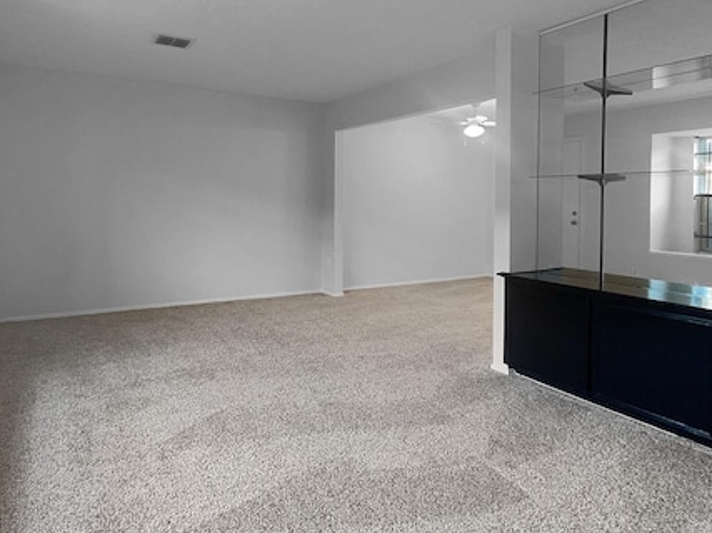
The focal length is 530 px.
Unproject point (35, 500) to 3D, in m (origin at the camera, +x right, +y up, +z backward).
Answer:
(-1.29, -0.95, -2.00)

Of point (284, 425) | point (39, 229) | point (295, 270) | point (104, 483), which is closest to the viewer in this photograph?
point (104, 483)

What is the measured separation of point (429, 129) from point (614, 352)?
542 cm

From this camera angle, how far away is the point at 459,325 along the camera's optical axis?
5.39 meters

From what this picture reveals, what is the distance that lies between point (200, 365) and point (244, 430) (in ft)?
3.95

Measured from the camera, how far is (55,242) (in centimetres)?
513

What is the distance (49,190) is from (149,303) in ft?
5.28

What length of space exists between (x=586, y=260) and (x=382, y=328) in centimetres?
193

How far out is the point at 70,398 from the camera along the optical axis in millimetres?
3078

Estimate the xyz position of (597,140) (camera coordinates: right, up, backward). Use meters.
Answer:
(1.57, 0.83, -3.73)

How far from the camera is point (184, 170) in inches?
232

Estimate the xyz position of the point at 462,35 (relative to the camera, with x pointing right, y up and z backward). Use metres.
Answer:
(0.78, 1.75, -4.14)

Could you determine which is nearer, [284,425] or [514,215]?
[284,425]

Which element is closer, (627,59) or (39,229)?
(627,59)

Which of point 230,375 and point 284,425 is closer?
point 284,425

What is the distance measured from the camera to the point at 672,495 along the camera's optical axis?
2.42m

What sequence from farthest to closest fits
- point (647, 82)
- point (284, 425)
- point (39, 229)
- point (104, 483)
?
point (39, 229) > point (647, 82) > point (284, 425) > point (104, 483)

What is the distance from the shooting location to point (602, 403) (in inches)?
133

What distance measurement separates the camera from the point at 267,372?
148 inches

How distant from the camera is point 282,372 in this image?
378cm

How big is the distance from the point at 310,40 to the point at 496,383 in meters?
2.96

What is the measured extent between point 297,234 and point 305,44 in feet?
9.56

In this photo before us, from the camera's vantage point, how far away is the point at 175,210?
19.3ft
